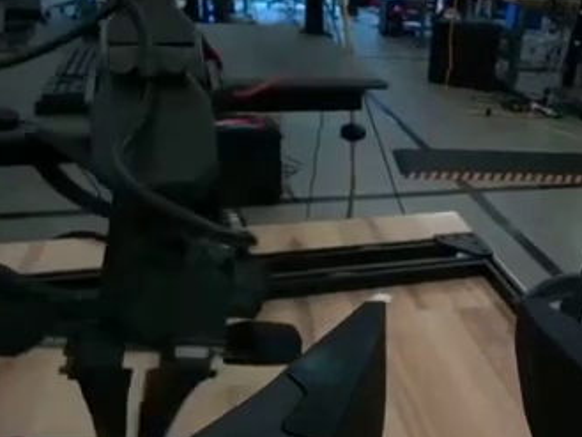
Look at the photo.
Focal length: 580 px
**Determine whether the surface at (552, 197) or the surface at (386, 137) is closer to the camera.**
The surface at (552, 197).

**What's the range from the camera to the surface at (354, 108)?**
3 feet.

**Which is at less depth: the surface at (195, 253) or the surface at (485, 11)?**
The surface at (195, 253).

